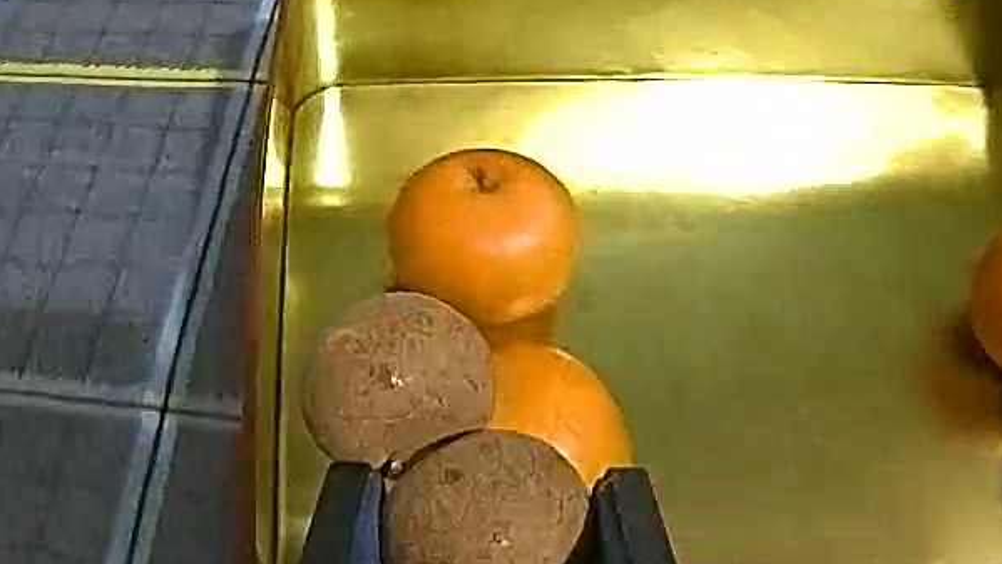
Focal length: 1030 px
The brown round fruit at (397, 375) width?
roughly 2.4 centimeters
Which is nearest the camera out of the gold tray and the brown round fruit at (397, 375)?
the brown round fruit
